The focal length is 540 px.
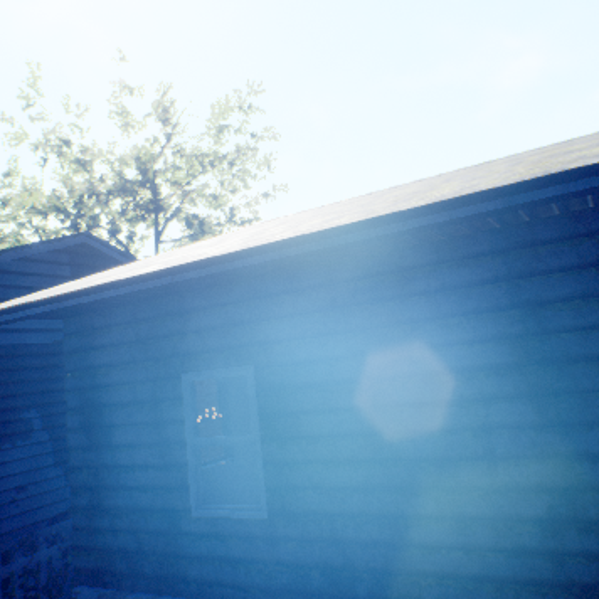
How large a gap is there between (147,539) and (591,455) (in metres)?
5.04

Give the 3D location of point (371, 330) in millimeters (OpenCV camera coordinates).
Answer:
(709, 296, 5220)

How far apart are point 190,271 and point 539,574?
3.86 m

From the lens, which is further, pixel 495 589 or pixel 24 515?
pixel 24 515

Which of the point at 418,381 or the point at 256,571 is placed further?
the point at 256,571

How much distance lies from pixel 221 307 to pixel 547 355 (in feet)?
11.5

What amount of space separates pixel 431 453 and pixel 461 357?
3.01 ft

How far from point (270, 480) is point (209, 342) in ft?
5.45

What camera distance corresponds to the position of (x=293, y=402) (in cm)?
565

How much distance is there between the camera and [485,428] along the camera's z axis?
4.61 meters

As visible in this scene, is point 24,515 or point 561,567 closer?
point 561,567

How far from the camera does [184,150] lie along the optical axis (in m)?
34.2

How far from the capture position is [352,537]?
5.24m

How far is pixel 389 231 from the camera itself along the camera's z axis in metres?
3.84

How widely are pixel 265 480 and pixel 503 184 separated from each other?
3.95 meters

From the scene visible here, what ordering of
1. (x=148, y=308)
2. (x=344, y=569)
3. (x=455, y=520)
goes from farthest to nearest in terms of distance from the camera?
(x=148, y=308) → (x=344, y=569) → (x=455, y=520)

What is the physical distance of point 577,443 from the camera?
13.9 feet

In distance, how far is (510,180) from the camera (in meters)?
3.52

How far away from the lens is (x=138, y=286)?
16.9 feet

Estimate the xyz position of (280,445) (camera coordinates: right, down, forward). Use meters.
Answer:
(-0.18, 1.51, 5.71)

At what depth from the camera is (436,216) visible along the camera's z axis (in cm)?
366

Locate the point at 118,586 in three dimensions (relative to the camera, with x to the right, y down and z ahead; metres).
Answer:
(-2.16, 3.46, 6.84)

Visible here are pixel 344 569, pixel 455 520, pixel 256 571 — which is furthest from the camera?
pixel 256 571
